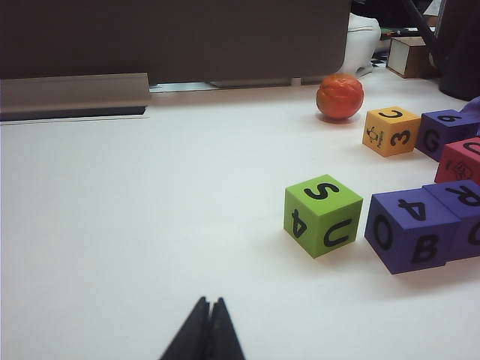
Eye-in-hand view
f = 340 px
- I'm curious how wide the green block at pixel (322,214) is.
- 3.2 in.
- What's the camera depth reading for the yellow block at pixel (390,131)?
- 17.9 in.
